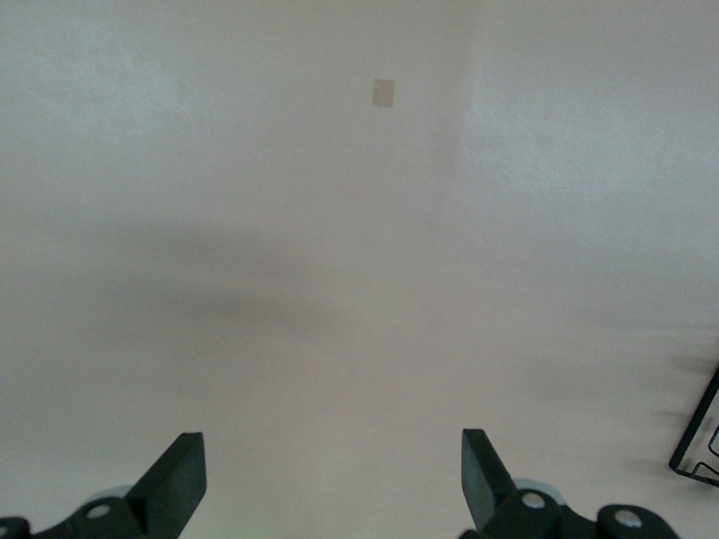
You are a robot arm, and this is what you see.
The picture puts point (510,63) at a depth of 48 cm.
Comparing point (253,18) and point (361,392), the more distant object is point (361,392).
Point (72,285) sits 55 cm from the camera.
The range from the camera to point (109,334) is 56 cm.
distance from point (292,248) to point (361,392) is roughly 21 cm
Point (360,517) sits 61 cm from the camera.
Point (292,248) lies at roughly 53 cm from the camera.
